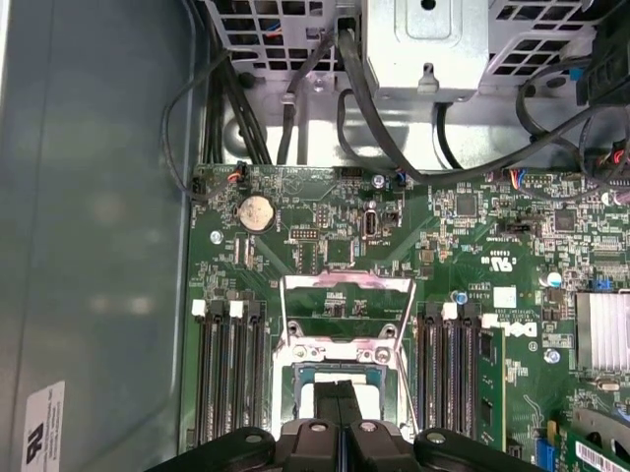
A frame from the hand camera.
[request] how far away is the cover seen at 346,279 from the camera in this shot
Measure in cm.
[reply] approx. 22.6 cm
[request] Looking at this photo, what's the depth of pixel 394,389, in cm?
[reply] approx. 21.8 cm
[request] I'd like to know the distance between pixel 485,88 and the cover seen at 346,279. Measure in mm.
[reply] approx. 154 mm
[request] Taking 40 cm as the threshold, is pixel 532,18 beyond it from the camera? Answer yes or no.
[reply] no
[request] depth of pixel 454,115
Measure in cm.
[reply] approx. 24.8 cm
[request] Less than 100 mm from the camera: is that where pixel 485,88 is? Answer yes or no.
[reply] no
